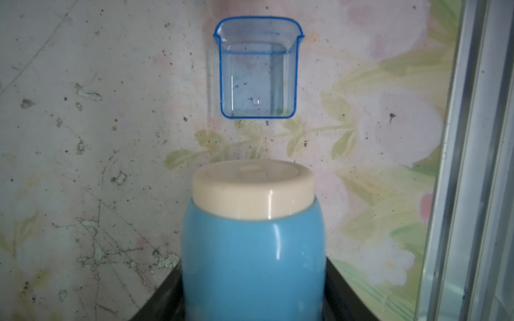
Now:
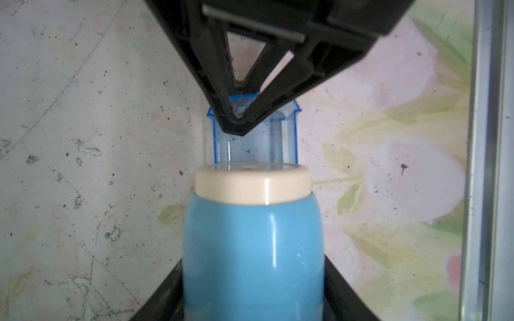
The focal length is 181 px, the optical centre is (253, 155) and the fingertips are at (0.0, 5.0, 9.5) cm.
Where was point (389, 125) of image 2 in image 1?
[382, 76]
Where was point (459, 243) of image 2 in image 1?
[432, 183]
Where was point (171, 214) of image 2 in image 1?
[176, 159]
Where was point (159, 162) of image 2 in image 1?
[163, 108]
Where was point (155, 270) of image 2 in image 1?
[162, 211]
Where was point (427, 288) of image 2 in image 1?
[403, 221]
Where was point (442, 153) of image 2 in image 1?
[426, 104]
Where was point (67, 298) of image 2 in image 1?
[76, 239]
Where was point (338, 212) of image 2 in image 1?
[332, 156]
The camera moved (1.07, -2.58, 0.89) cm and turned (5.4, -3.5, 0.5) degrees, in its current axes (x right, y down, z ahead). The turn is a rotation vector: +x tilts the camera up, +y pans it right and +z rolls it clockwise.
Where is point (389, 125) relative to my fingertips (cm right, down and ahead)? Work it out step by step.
Match in image 1: (382, 76)
Lens distortion: small, but non-square pixels can throw off triangulation
Depth by eye ≈ 13.4 cm
Right of the camera = (x − centre x) × depth / focal length = (389 − 253) × 13.4 / 181 = 10.1 cm
Down from the camera = (y − centre y) × depth / focal length = (125 − 155) × 13.4 / 181 = -2.2 cm
Offset = (right, down, depth) − fingertips = (10.1, -2.2, 13.4) − (0.0, 5.0, 9.5) = (10.1, -7.2, 3.9) cm
Between the fingers? no
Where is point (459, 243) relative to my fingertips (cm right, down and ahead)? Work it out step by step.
Match in image 1: (432, 183)
Lens distortion: small
With the camera's turn undone = (432, 183) rotated by (-5.4, 3.5, -0.5) degrees = (460, 202)
Shift in y = 202 − 243 = -41 px
Pixels from centre = 202 − 155 = 47 px
Depth = (focal length × move down − pixels from centre × move ahead) / shift = (181 × (-2.58) − 47 × 0.89) / (-41) = (-466.98 − 41.83) / (-41) = -508.81 / (-41) = 12.4 cm
Right of the camera ≈ 14.2 cm
Down from the camera ≈ 5.7 cm
Offset = (right, down, depth) − fingertips = (14.2, 5.7, 12.4) − (0.0, 5.0, 9.5) = (14.2, 0.7, 2.9) cm
Between the fingers? no
